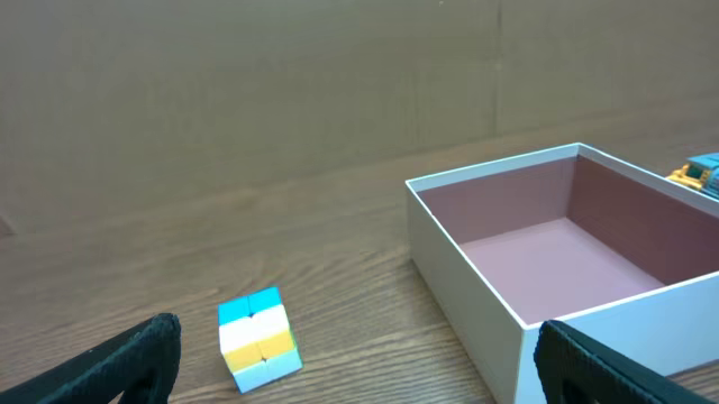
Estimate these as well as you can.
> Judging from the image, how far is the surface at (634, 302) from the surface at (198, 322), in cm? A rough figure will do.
34
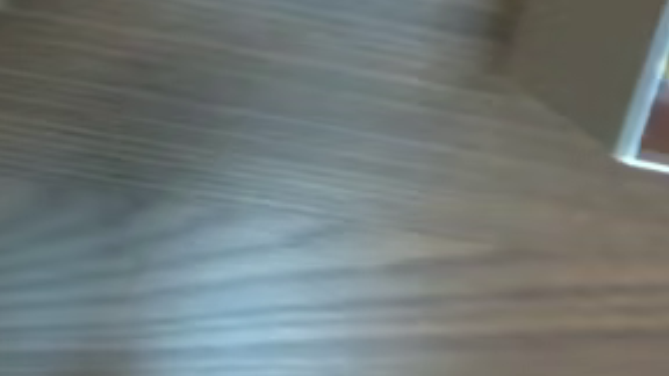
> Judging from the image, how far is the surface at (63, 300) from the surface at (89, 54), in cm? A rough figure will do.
10
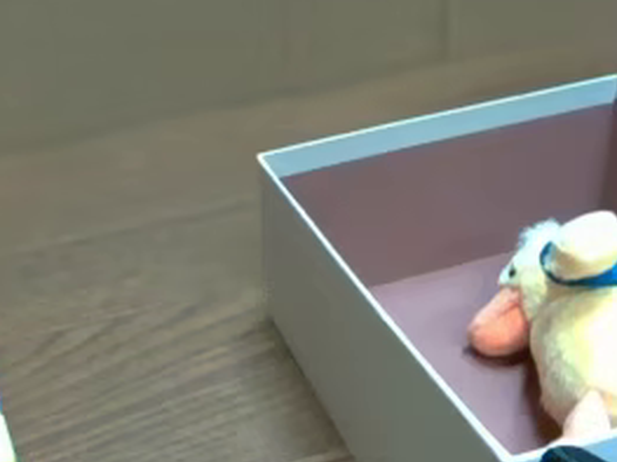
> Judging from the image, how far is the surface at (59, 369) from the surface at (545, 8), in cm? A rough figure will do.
53
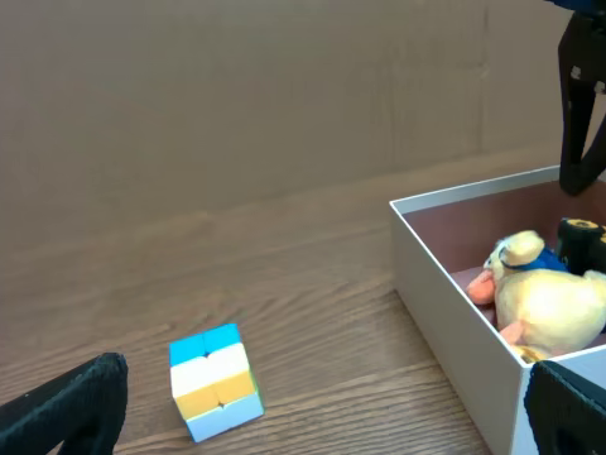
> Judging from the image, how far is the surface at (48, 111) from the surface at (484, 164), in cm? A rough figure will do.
60
